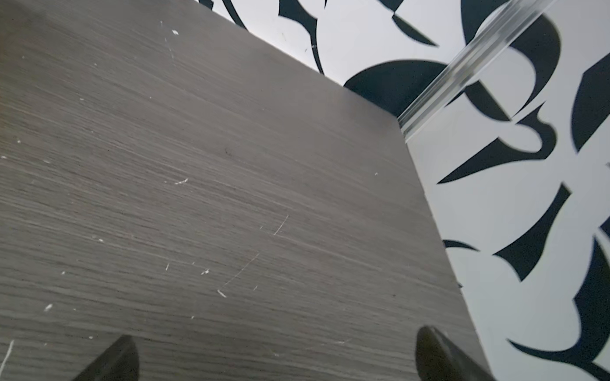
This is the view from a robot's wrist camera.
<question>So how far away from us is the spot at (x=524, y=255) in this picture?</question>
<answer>38 cm from the camera.</answer>
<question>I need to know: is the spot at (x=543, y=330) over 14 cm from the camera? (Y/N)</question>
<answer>Y</answer>
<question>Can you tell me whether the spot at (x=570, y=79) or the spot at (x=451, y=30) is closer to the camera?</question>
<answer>That would be the spot at (x=570, y=79).</answer>
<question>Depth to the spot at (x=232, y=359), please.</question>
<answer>Roughly 18 cm.</answer>
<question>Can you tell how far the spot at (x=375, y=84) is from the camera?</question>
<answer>I'd estimate 56 cm.</answer>
